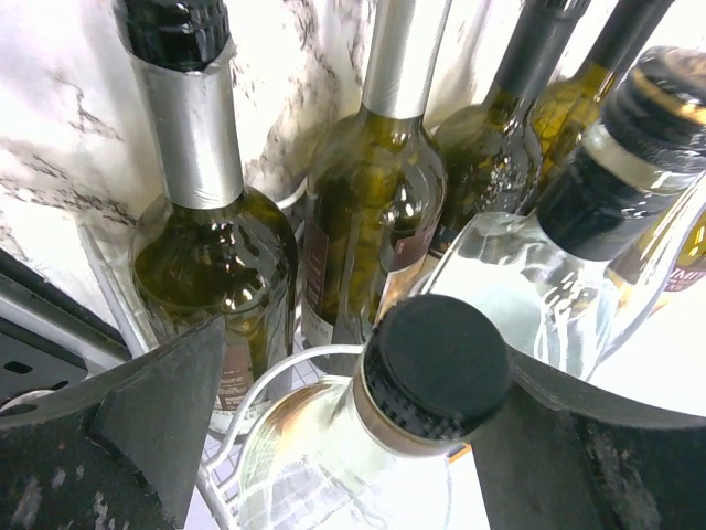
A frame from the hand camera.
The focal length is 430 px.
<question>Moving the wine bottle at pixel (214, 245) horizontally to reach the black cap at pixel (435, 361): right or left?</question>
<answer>Right</answer>
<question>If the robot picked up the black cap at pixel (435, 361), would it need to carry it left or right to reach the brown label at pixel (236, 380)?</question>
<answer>Left</answer>
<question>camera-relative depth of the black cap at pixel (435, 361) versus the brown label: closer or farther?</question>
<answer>Closer</answer>
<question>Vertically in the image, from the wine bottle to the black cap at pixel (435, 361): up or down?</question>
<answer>Down</answer>
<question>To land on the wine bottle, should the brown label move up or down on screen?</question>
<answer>Up</answer>
